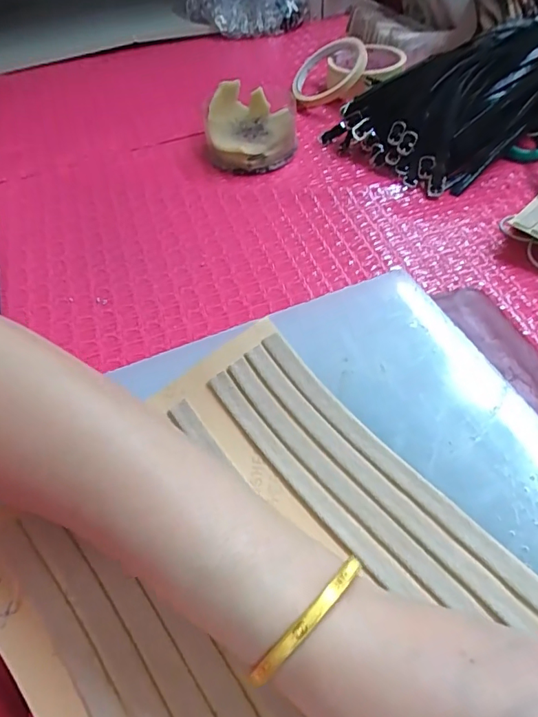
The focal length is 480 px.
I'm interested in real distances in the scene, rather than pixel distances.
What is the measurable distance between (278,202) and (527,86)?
0.816 ft

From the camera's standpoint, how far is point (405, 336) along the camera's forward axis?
0.958 feet

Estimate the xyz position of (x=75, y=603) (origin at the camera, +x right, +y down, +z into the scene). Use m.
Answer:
(-0.084, 0.106, 0.208)

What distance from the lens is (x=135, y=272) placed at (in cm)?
41.8

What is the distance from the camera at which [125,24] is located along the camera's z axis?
0.95 m

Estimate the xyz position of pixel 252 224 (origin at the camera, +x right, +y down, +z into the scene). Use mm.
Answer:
(-15, -120, 432)

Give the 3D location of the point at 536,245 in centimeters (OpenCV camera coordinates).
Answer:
(21.8, -9.2, 39.1)

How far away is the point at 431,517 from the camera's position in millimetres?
223

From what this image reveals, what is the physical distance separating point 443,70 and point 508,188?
0.415 ft

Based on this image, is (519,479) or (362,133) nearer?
(519,479)

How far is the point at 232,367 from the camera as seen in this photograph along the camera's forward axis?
25.7cm

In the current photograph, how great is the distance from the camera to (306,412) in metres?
0.26

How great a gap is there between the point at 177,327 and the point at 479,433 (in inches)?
8.79

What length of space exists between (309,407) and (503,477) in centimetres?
10.1

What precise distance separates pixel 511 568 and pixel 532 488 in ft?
0.14

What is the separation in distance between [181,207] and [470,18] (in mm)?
455

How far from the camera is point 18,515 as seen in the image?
0.701ft

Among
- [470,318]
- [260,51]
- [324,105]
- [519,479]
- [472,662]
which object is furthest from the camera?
[260,51]

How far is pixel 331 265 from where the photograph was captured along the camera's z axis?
396 millimetres

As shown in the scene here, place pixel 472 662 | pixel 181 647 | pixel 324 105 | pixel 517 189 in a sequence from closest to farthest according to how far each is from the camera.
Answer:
pixel 472 662 → pixel 181 647 → pixel 517 189 → pixel 324 105

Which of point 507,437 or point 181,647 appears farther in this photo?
point 507,437

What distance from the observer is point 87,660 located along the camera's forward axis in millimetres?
198

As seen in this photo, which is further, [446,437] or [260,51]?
[260,51]
